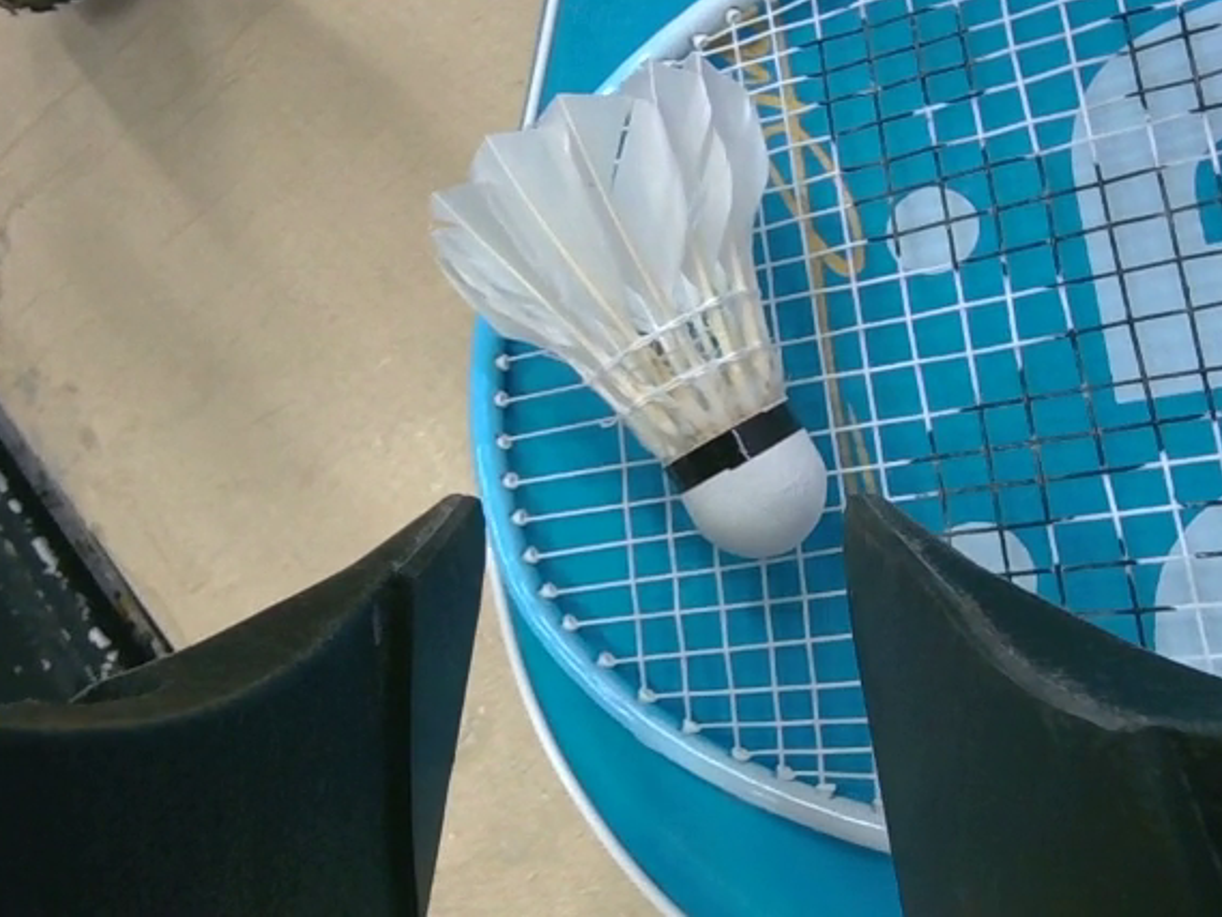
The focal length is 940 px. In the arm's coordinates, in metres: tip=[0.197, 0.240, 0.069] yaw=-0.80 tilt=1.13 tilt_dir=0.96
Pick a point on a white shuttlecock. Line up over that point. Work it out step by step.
White shuttlecock: at (595, 228)
Going straight down, the gripper lands at: (692, 518)
Offset right in the image ≈ -0.011 m
Offset up in the image ≈ 0.048 m
Image right, in the arm's axes = (cos(yaw), sin(yaw)) = (cos(-0.80), sin(-0.80)) = (0.697, -0.717)
Image up, in the arm's axes = (-sin(yaw), cos(yaw)) = (0.717, 0.697)
Move = offset right × image right + offset up × image up = -0.011 × (0.697, -0.717) + 0.048 × (0.717, 0.697) = (0.027, 0.041) m
Target = tip + move = (0.197, 0.240) + (0.027, 0.041) = (0.224, 0.281) m
Length of the move = √(0.027² + 0.041²) = 0.049 m
Lined up before the move (within 0.02 m)? 0.049 ≥ 0.02, so no
